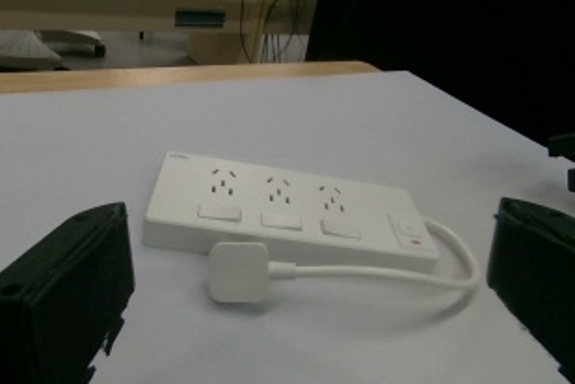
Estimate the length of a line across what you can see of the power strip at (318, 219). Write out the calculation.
Actual span ≈ 20.8 cm
Edges: (152, 197), (428, 234)
Span in pixels = sqrt((428 - 152)^2 + (234 - 197)^2) = 278 px
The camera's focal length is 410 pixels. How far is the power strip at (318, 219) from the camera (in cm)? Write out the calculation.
Depth = focal length * actual span / span in pixels = 410 * 20.8 / 278 = 30.7 cm
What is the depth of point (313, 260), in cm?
28.7
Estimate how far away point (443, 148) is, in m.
0.51
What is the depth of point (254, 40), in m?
1.79
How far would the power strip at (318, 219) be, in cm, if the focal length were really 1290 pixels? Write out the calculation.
Depth = focal length * actual span / span in pixels = 1290 * 20.8 / 278 = 96.5 cm
